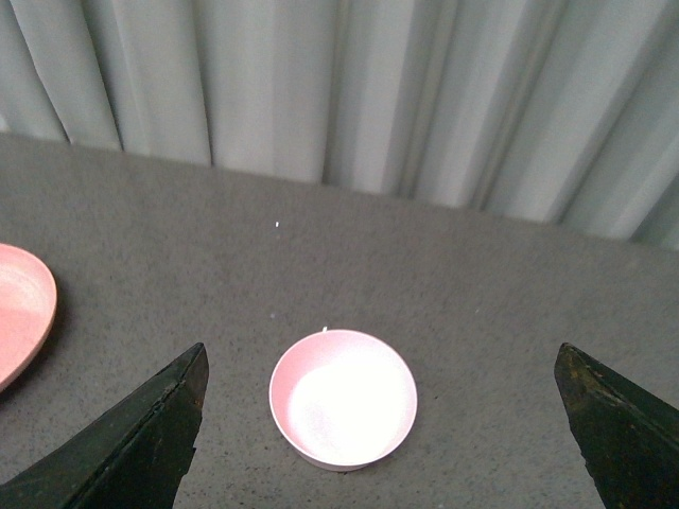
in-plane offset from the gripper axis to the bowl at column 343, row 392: Left by 0.006 m, down by 0.235 m.
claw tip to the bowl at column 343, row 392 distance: 0.310 m.
